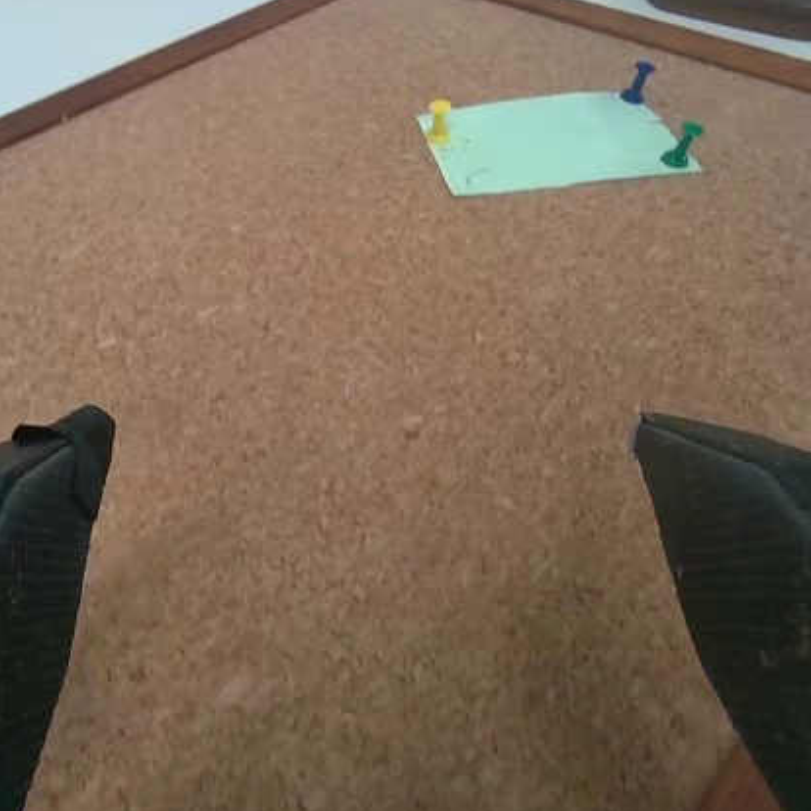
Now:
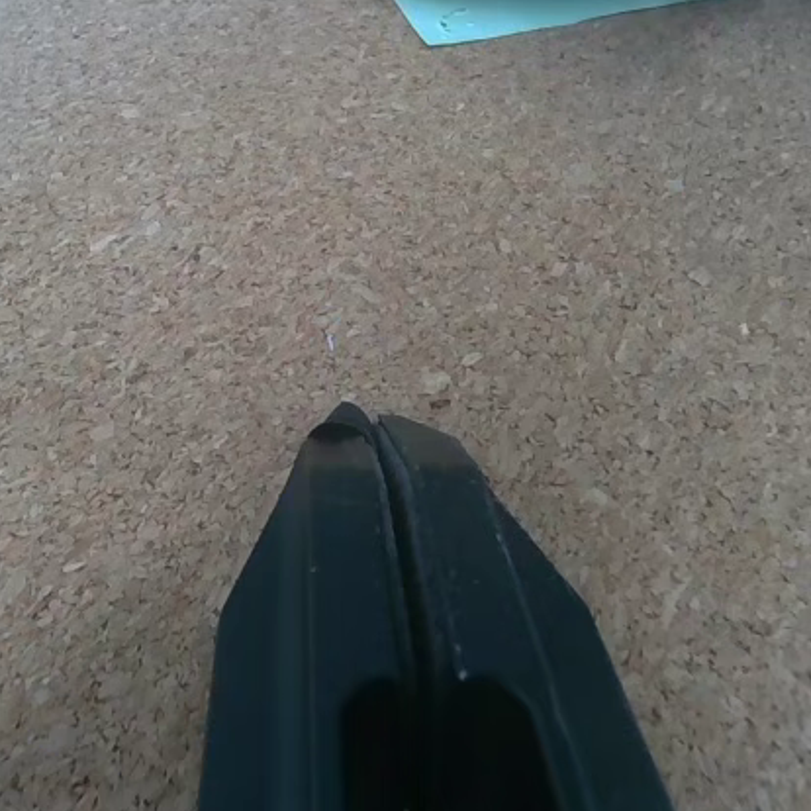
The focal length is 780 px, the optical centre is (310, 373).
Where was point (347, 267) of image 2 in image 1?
[367, 343]
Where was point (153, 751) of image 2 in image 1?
[196, 614]
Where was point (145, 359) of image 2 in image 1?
[224, 389]
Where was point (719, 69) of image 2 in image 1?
[669, 227]
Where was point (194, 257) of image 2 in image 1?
[265, 327]
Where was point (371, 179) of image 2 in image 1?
[394, 285]
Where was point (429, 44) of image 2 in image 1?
[455, 194]
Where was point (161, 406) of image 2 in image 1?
[230, 418]
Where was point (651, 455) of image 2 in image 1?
[549, 481]
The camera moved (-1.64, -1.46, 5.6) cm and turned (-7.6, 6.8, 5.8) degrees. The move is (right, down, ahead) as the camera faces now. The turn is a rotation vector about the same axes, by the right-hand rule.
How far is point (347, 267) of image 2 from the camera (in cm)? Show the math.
In image 1: (367, 343)
Lens distortion: small
Corrected for the turn = (367, 343) rotated by (7.6, -6.8, -5.8) degrees = (266, 237)
Shift in x = 266 - 347 = -81 px
Pixels from centre = 266 - 310 = -44 px
Depth = (focal length * move right - pixels from centre * move ahead) / shift = (780 * (-1.64) - (-44) * 5.6) / (-81) = (-1279.2 - (-246.4)) / (-81) = -1032.8 / (-81) = 12.8 cm
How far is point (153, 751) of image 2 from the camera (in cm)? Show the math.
In image 1: (196, 614)
Lens distortion: small
Corrected for the turn = (196, 614) rotated by (7.6, -6.8, -5.8) degrees = (125, 523)
Shift in y = 523 - 751 = -228 px
Pixels from centre = 523 - 373 = 150 px
Depth = (focal length * move down - pixels from centre * move ahead) / shift = (780 * (-1.46) - 150 * 5.6) / (-228) = (-1138.8 - 840) / (-228) = -1978.8 / (-228) = 8.7 cm
